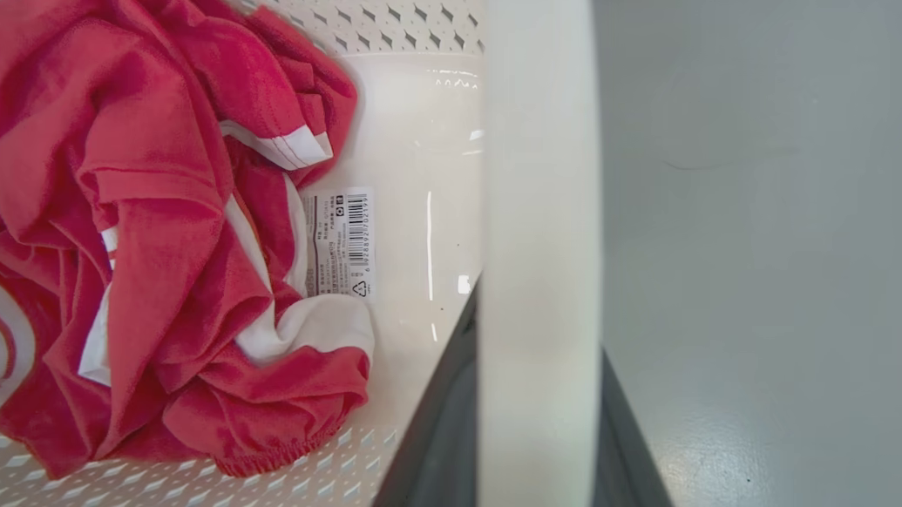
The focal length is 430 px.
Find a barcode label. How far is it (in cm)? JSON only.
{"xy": [338, 209], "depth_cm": 19.9}
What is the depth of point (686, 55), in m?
0.200
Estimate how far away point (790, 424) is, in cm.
18.5
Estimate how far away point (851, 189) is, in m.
0.183
